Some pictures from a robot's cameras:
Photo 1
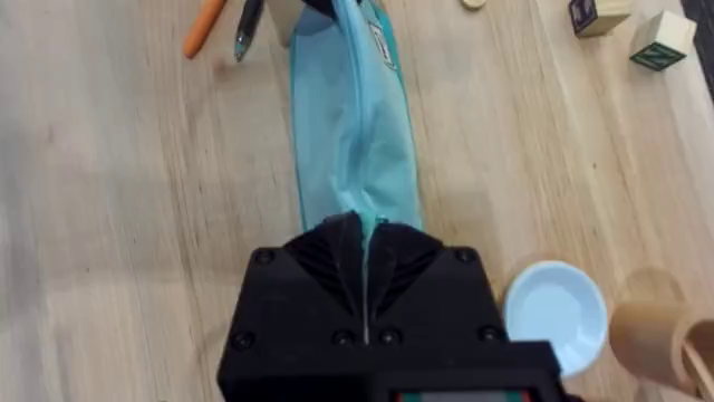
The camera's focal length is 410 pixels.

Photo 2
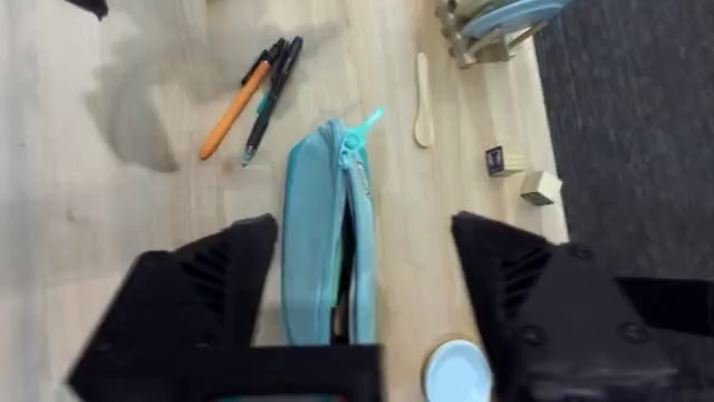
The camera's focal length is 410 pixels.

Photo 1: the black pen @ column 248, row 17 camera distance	31.2 cm
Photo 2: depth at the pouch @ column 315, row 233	32.6 cm
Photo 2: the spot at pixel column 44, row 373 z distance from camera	31.4 cm
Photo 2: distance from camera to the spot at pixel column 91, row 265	33.5 cm
